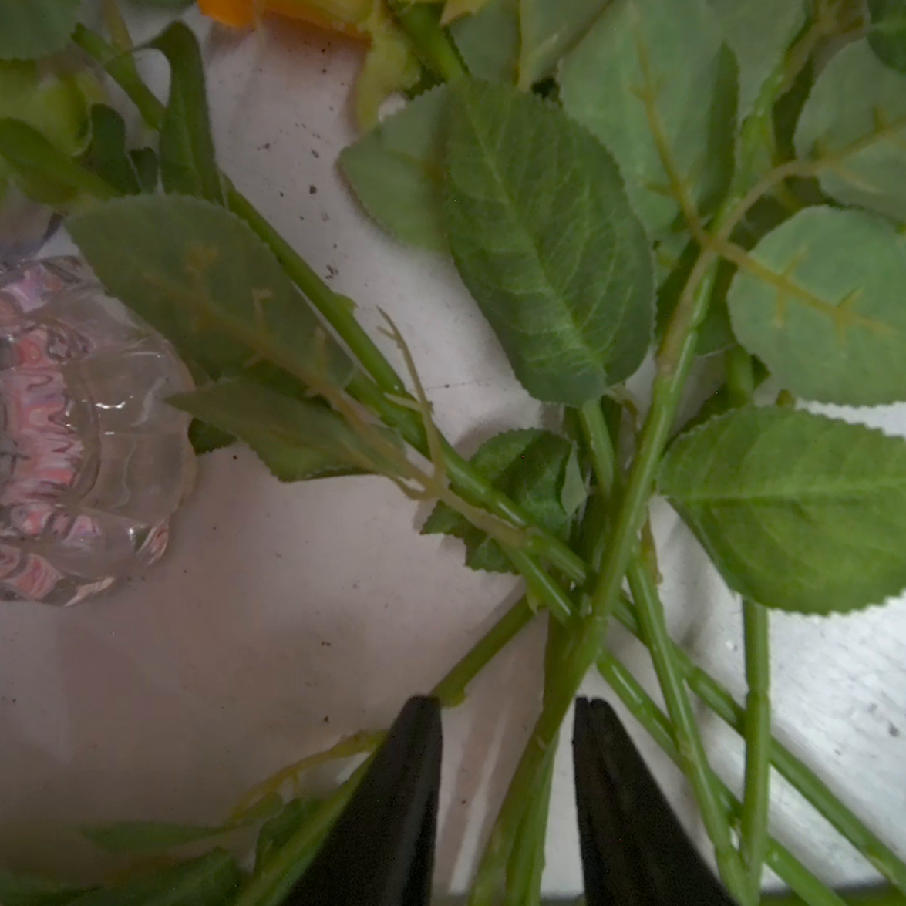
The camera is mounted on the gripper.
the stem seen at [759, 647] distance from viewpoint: 0.112 m.
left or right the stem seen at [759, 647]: Right.
